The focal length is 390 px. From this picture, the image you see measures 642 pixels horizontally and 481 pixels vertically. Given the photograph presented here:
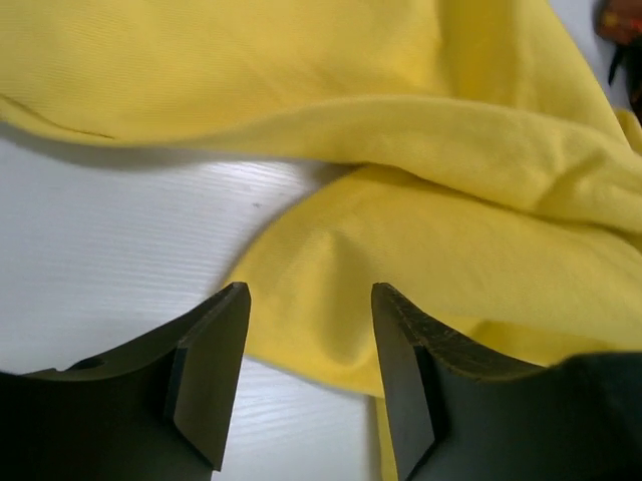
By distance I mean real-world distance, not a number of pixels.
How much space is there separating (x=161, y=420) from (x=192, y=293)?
0.130 m

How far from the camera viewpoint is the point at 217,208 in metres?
0.205

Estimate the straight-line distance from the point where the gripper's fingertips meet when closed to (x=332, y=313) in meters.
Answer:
0.086

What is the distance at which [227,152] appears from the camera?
208mm

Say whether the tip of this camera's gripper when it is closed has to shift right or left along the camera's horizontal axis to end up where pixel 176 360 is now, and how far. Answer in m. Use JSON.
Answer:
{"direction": "left", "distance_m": 0.025}

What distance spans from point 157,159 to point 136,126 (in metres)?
0.017

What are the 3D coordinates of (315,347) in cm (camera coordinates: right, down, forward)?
(-0.5, 5.9, 23.1)

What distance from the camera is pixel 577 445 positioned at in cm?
3.6

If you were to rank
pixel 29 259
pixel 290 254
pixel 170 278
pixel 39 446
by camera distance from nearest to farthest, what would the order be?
1. pixel 39 446
2. pixel 29 259
3. pixel 170 278
4. pixel 290 254

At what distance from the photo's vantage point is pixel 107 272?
0.176 meters

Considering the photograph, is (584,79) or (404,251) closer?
(404,251)

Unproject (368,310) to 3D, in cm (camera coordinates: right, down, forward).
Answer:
(2.5, 3.6, 22.4)

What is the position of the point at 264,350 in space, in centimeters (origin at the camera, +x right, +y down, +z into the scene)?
(-3.3, 5.7, 21.6)

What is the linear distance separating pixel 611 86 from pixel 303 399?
53.9 centimetres

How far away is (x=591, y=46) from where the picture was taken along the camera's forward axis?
45.9 cm

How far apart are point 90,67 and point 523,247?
224mm

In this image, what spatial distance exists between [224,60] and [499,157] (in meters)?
0.152

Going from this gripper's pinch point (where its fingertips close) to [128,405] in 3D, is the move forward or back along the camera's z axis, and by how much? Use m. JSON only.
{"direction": "back", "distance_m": 0.088}

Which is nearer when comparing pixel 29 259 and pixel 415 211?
pixel 29 259

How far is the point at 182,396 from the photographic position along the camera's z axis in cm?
8.3

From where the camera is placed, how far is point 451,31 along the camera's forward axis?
0.847ft

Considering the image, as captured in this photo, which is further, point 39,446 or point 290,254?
point 290,254

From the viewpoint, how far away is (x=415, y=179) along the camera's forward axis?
0.762 ft

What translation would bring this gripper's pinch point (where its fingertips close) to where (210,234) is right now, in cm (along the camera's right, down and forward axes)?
(-5.3, -2.2, 5.3)

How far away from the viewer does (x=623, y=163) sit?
19.5 cm

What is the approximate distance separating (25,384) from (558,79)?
0.292 m

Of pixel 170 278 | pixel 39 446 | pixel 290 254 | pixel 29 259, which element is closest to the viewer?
pixel 39 446
